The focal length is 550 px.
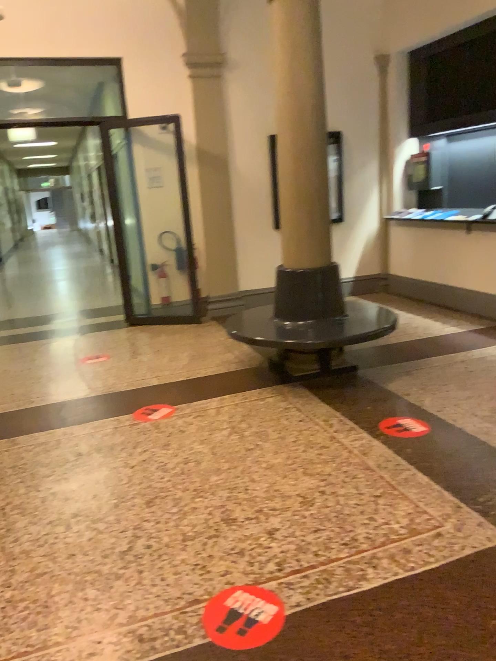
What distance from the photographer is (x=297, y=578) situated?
82.5 inches

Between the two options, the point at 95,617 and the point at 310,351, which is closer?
the point at 95,617

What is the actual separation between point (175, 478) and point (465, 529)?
1.43m

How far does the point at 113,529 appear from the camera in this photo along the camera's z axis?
2.47 metres

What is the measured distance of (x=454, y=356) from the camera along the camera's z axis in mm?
4523

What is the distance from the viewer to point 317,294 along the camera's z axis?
4176 millimetres

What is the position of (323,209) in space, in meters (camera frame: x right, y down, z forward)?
(0.58, -0.86, 4.14)

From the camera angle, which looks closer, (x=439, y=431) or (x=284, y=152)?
(x=439, y=431)

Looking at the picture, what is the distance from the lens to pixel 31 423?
375 cm

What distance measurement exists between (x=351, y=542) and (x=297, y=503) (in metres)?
0.37

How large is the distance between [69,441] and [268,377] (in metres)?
1.58

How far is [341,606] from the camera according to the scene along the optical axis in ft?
6.35

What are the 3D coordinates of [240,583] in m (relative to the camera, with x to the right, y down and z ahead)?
(-0.03, 0.99, 2.09)

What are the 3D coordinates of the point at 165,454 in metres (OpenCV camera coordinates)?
(-0.47, 0.76, 3.18)

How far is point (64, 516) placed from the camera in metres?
2.61

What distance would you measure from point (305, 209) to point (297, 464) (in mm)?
1977

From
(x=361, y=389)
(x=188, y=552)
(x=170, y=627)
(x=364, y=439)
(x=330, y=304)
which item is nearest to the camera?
(x=170, y=627)

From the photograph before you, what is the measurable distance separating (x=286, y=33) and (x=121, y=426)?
2.93 meters

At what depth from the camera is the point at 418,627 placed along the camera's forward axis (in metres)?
1.82

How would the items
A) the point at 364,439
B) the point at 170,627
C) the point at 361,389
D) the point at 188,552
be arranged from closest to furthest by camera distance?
the point at 170,627, the point at 188,552, the point at 364,439, the point at 361,389

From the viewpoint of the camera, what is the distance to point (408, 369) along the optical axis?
169 inches

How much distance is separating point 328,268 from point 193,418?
61.1 inches
